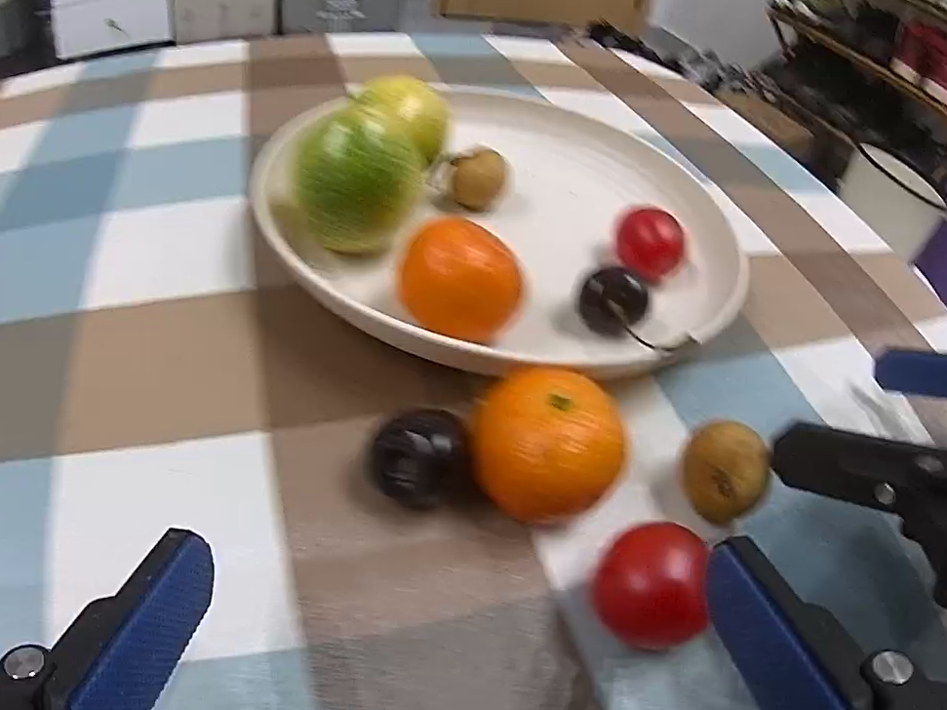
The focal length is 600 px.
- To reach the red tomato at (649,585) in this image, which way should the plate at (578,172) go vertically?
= down
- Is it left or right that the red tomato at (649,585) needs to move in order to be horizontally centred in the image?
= left
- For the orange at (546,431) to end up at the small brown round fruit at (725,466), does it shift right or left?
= right
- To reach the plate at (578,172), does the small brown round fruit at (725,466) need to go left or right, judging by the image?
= left
